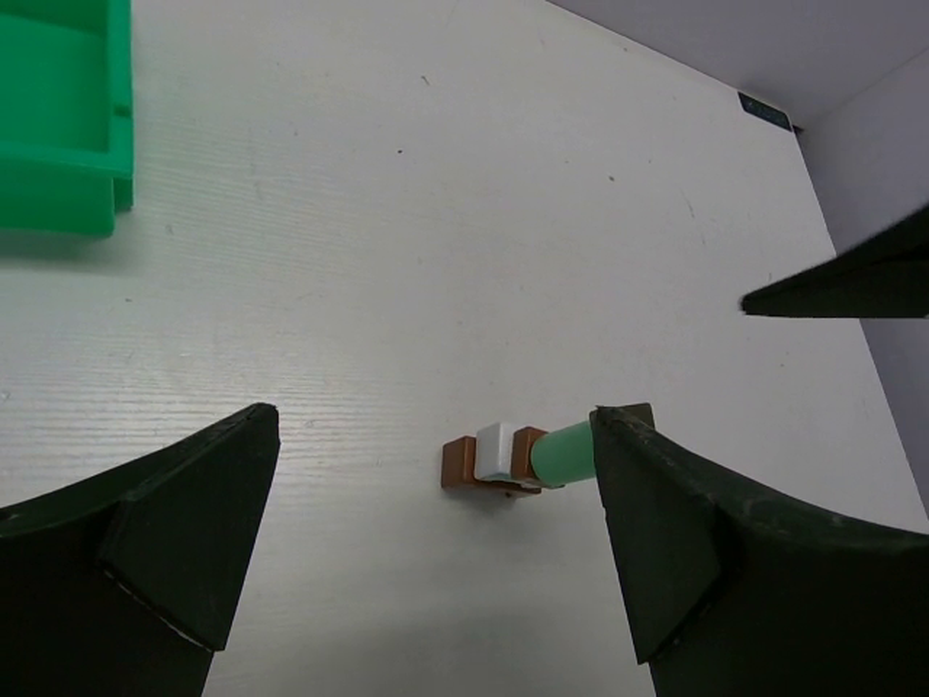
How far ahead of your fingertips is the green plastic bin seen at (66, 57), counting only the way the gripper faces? ~27.8 centimeters
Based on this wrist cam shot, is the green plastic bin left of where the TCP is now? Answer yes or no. yes
